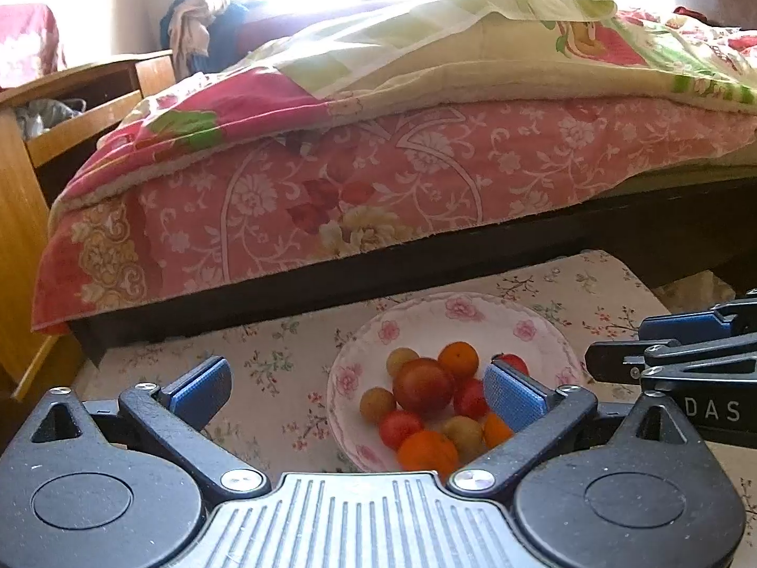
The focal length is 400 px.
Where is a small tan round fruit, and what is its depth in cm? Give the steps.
Pixel: (377, 403)
Opposite edges: (362, 415), (390, 392)
Size in pixels = sqrt((390 - 362)**2 + (415 - 392)**2) = 36 px
True size ~ 2.5 cm
Depth = focal length * true size / size in pixels = 400 * 2.5 / 36 = 27.8 cm
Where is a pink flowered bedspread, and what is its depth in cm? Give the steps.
Pixel: (268, 205)
Opposite edges: (371, 119), (402, 241)
Size in pixels = sqrt((402 - 371)**2 + (241 - 119)**2) = 126 px
True size ~ 11.7 cm
Depth = focal length * true size / size in pixels = 400 * 11.7 / 126 = 37.1 cm
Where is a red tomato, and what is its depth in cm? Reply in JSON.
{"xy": [400, 424], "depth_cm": 24.1}
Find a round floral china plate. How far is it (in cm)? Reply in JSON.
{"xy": [424, 324], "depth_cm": 33.2}
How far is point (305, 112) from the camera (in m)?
0.305
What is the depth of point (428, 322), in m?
0.332
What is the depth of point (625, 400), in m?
0.245
